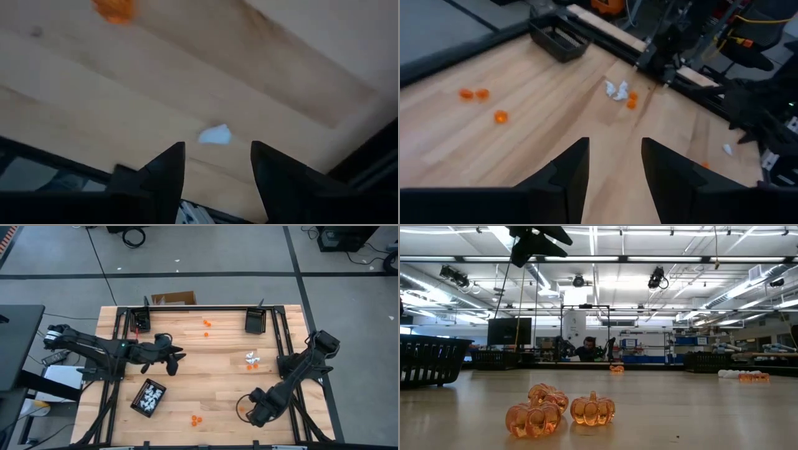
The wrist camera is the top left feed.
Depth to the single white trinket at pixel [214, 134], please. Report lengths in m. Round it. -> Maybe 0.17 m.
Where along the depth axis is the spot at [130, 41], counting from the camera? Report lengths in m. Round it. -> Depth: 0.14 m.
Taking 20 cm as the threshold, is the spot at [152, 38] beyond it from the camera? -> No.
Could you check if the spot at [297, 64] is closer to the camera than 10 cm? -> No.
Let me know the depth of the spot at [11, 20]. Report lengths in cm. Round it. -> The spot at [11, 20] sits about 13 cm away.
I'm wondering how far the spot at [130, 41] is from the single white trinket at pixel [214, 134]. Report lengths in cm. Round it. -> Estimated: 10 cm.
